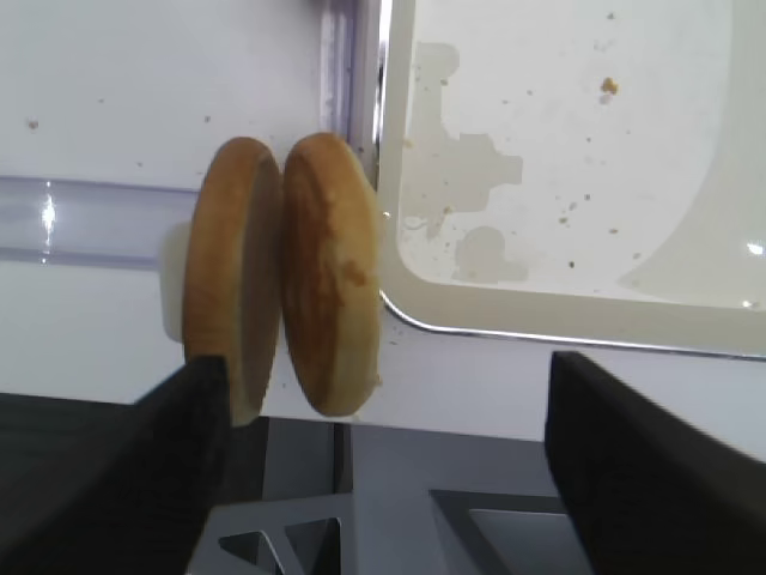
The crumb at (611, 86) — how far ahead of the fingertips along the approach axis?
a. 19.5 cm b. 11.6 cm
b
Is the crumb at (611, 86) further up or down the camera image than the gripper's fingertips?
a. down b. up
b
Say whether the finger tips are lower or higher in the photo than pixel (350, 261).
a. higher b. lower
b
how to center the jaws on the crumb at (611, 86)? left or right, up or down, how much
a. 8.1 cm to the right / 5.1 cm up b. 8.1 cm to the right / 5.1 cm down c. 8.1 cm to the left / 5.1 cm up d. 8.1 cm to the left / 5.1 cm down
a
